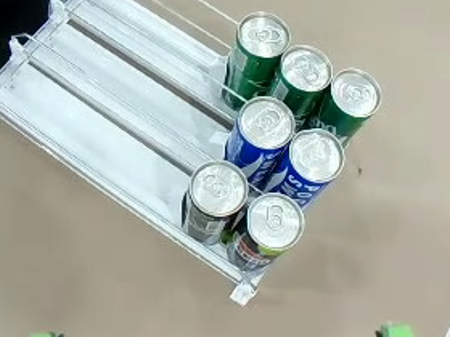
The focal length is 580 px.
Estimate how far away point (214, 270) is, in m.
0.601
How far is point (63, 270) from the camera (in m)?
0.578
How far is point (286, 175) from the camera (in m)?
0.528
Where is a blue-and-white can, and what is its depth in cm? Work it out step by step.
Pixel: (310, 162)
Opposite edges: (285, 155), (333, 181)
Apparent size = √((333 − 285)² + (181 − 155)²) = 55 px
Actual size ≈ 4.9 cm
Distance = focal length × actual size ÷ apparent size = 580 × 4.9 ÷ 55 = 51.7 cm
